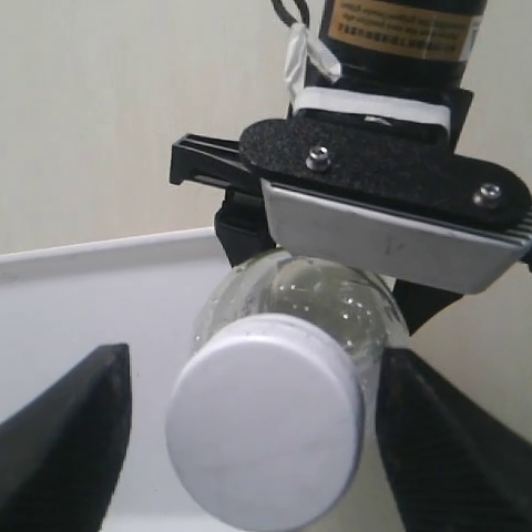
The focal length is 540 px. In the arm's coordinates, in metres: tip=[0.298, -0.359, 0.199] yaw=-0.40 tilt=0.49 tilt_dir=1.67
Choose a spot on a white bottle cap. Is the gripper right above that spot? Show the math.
White bottle cap: pixel (267, 410)
Going straight down, the gripper lands at: (261, 387)
Error right in the picture ≈ 0.004 m
Error up in the picture ≈ -0.003 m
Picture right, in the arm's axes = (cos(yaw), sin(yaw)) = (cos(-0.40), sin(-0.40)) = (0.921, -0.389)
Picture up, in the arm's axes = (-sin(yaw), cos(yaw)) = (0.389, 0.921)
Move = error right * picture right + error up * picture up = 0.004 * (0.921, -0.389) + (-0.003) * (0.389, 0.921) = (0.003, -0.004) m
Goal = tip + move = (0.298, -0.359) + (0.003, -0.004) = (0.301, -0.363) m
Distance to move = sqrt(0.003^2 + (-0.004)^2) = 0.005 m
Lined up (within 0.02 m)? 0.005 < 0.02, so yes
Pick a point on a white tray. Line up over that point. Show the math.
White tray: pixel (10, 320)
Going straight down, the gripper lands at: (261, 387)
Error right in the picture ≈ -0.235 m
Error up in the picture ≈ -0.006 m (measured parallel to the ground, though from here the point appears above the landing spot)
Picture right, in the arm's axes = (cos(yaw), sin(yaw)) = (cos(-0.40), sin(-0.40)) = (0.921, -0.389)
Picture up, in the arm's axes = (-sin(yaw), cos(yaw)) = (0.389, 0.921)
Move = error right * picture right + error up * picture up = -0.235 * (0.921, -0.389) + (-0.006) * (0.389, 0.921) = (-0.219, 0.086) m
Goal = tip + move = (0.298, -0.359) + (-0.219, 0.086) = (0.079, -0.273) m
Distance to move = sqrt((-0.219)^2 + 0.086^2) = 0.235 m
Lined up already (within 0.02 m)? 0.235 >= 0.02, so no
